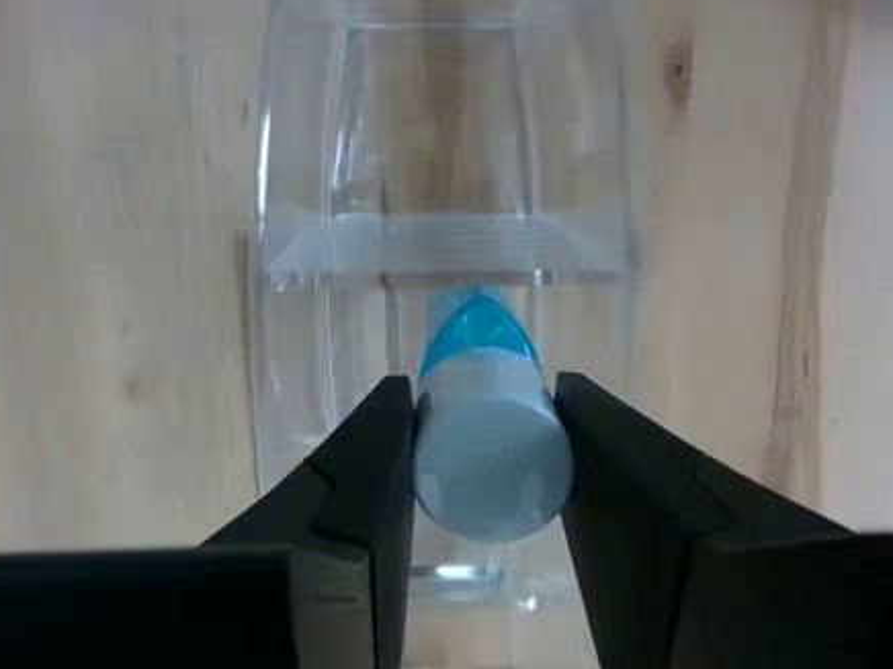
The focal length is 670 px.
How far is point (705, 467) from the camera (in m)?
0.072
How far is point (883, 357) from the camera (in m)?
0.209
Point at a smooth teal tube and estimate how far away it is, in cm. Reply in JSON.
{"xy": [480, 404], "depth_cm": 8.8}
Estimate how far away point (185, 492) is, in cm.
21.2
